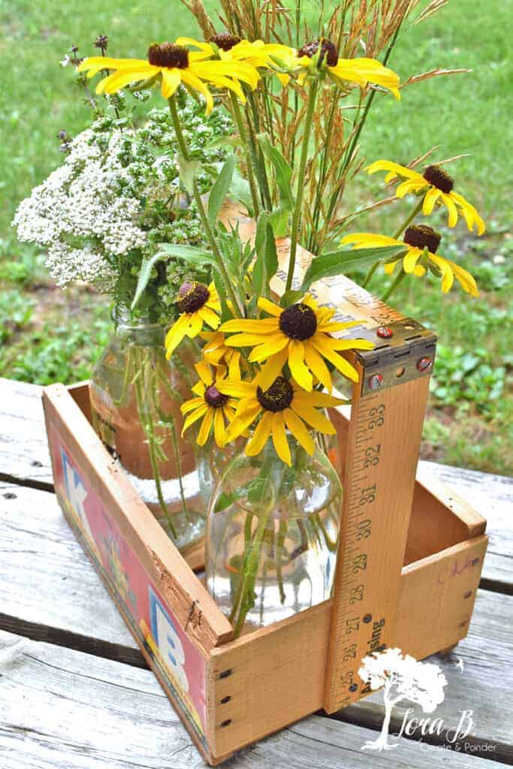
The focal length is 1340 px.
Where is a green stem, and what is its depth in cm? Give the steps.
Location: (201, 207)
Edges: (169, 98), (238, 317)
Apparent span = sqrt((238 - 169)^2 + (317 - 98)^2) = 230 px
True span: about 14.4 cm
Depth = focal length * true span / apparent span = 1340 * 14.4 / 230 = 83.9 cm
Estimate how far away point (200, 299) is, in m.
0.92
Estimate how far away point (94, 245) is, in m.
1.00
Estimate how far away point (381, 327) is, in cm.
90.2
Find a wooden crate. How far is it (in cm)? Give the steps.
Location: (374, 557)
Edges: (135, 638), (427, 477)
Apparent span = sqrt((427 - 135)^2 + (638 - 477)^2) = 333 px
True span: about 24.7 cm
Depth = focal length * true span / apparent span = 1340 * 24.7 / 333 = 99.4 cm
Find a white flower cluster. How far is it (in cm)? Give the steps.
Location: (84, 214)
Edges: (73, 280), (92, 131)
Apparent span = sqrt((92 - 73)^2 + (280 - 131)^2) = 150 px
True span: about 11.2 cm
Depth = focal length * true span / apparent span = 1340 * 11.2 / 150 = 100.1 cm
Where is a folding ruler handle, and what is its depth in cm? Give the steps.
Location: (376, 503)
Edges: (345, 706), (404, 318)
Apparent span = sqrt((404 - 345)^2 + (706 - 318)^2) = 392 px
True span: about 27.5 cm
Depth = focal length * true span / apparent span = 1340 * 27.5 / 392 = 94.0 cm
